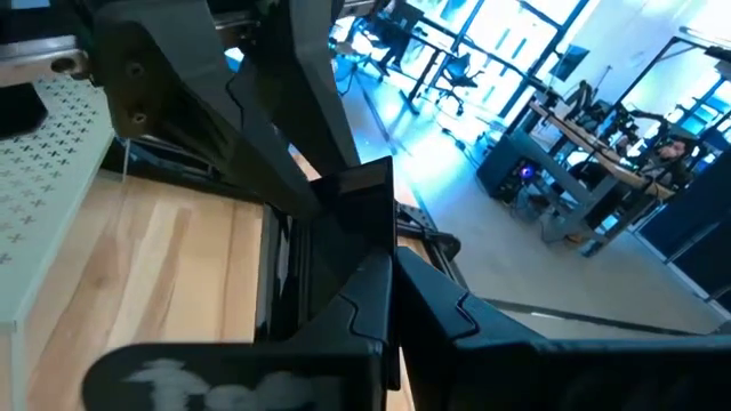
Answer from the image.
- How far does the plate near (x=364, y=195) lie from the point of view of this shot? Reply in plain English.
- Seen from the camera, the plate near (x=364, y=195) lies at a depth of 118 mm.
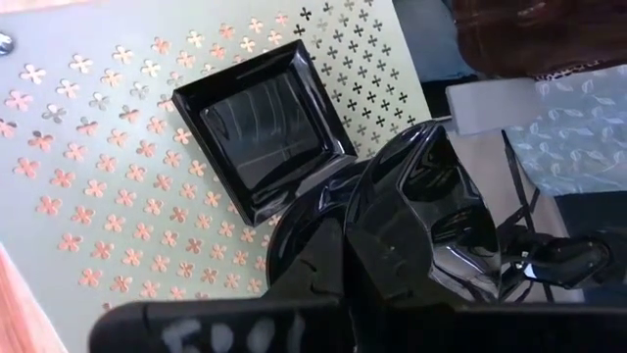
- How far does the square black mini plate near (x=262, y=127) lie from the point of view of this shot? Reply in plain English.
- Seen from the camera, the square black mini plate near (x=262, y=127) lies at a depth of 143 mm.
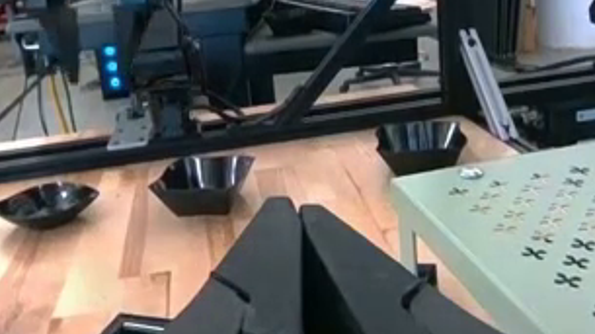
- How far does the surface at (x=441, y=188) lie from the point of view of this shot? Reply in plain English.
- Seen from the camera, the surface at (x=441, y=188) lies at a depth of 264 mm.
